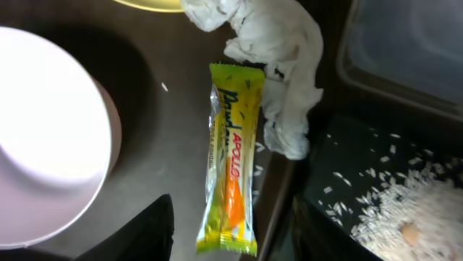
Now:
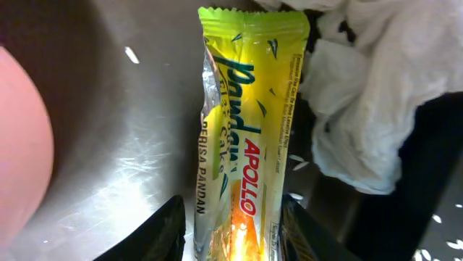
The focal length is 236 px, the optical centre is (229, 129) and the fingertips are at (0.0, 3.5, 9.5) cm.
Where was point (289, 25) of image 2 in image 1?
[255, 73]
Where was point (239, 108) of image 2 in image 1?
[229, 115]
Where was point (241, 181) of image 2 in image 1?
[231, 157]
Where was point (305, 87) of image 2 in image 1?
[262, 103]
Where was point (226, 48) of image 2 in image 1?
[222, 84]
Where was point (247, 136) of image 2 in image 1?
[234, 131]
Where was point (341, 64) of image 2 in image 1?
[275, 91]
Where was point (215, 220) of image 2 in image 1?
[217, 174]
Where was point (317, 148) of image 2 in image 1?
[266, 136]
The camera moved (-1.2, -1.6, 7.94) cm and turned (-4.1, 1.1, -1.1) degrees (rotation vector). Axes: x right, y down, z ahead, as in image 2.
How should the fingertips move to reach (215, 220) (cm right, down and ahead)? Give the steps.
Same point in image 1: (217, 174)
Lens distortion: small
Without the rotation = (217, 174) rotated by (4.1, -1.1, 1.1) degrees = (212, 156)
Disparity in y = 156 − 220 = -64 px
Pixels from centre = 156 − 129 = 27 px
Depth = (focal length × move down − pixels from centre × move ahead) ÷ disparity = (236 × (-1.6) − 27 × 7.94) ÷ (-64) = (-377.6 − 214.38) ÷ (-64) = -591.98 ÷ (-64) = 9.2 cm
Right of the camera = (x − centre x) × depth ÷ focal length = (215 − 229) × 9.2 ÷ 236 = -0.5 cm
Down from the camera = (y − centre y) × depth ÷ focal length = (220 − 129) × 9.2 ÷ 236 = 3.5 cm
Offset = (right, down, depth) − fingertips = (-0.5, 3.5, 9.2) − (0.0, 3.5, 9.5) = (-0.5, 0.0, -0.3) cm
Between the fingers? yes
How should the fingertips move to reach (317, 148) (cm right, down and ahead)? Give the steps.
Same point in image 1: (266, 136)
Lens distortion: small
Without the rotation = (266, 136) rotated by (4.1, -1.1, 1.1) degrees = (261, 120)
Disparity in x = 261 − 317 = -56 px
Pixels from centre = 261 − 229 = 32 px
Depth = (focal length × move right − pixels from centre × move ahead) ÷ disparity = (236 × (-1.2) − 32 × 7.94) ÷ (-56) = (-283.2 − 254.08) ÷ (-56) = -537.28 ÷ (-56) = 9.6 cm
Right of the camera = (x − centre x) × depth ÷ focal length = (317 − 229) × 9.6 ÷ 236 = 3.6 cm
Down from the camera = (y − centre y) × depth ÷ focal length = (148 − 129) × 9.6 ÷ 236 = 0.8 cm
Offset = (right, down, depth) − fingertips = (3.6, 0.8, 9.6) − (0.0, 3.5, 9.5) = (3.6, -2.7, 0.1) cm
Between the fingers? no
